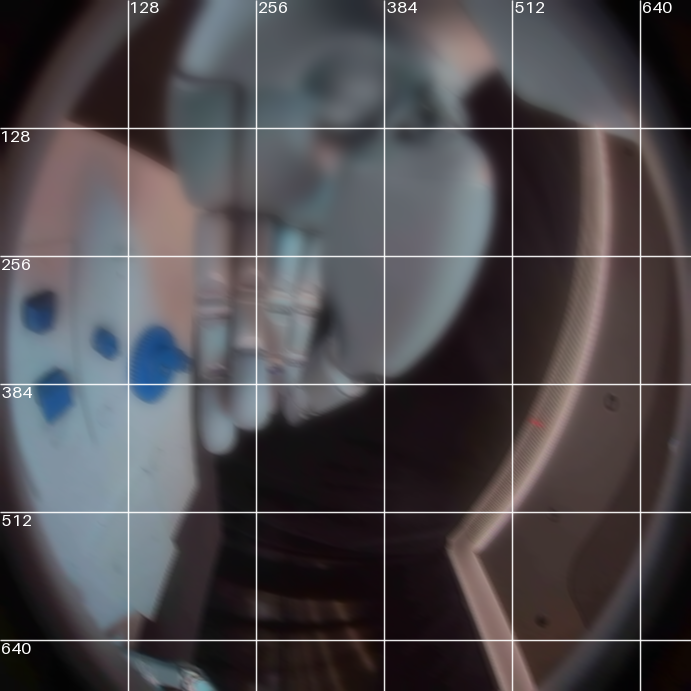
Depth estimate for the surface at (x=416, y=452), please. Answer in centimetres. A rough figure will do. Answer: About 83 cm
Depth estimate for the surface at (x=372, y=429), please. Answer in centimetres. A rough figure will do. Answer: About 78 cm
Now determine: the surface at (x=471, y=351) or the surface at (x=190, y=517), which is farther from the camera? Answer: The surface at (x=471, y=351)
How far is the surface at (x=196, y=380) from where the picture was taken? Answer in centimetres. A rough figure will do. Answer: About 24 cm
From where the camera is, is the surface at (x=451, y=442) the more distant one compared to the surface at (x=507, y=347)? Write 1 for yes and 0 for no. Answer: 1
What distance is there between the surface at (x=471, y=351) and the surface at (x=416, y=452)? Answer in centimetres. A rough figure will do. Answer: About 44 cm
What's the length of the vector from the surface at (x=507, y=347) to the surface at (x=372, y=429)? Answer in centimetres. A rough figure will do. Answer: About 71 cm
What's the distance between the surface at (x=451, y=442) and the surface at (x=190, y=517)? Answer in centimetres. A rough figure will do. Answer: About 103 cm
